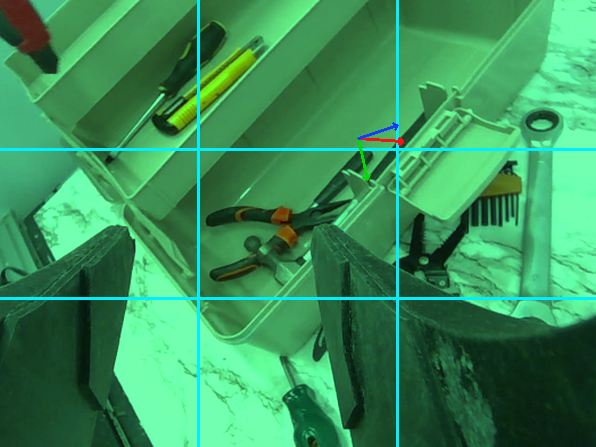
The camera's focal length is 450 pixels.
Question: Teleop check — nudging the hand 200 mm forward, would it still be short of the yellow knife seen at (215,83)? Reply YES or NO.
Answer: YES

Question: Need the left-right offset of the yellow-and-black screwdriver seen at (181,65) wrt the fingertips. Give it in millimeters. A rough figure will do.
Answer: 57 mm left

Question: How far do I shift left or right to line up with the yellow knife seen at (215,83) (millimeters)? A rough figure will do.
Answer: 17 mm left

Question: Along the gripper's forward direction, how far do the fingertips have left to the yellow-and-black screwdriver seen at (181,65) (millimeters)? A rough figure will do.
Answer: 331 mm

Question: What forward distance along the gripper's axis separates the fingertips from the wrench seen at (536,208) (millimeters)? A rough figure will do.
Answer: 136 mm

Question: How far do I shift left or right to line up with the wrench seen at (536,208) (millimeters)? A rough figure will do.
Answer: 255 mm right

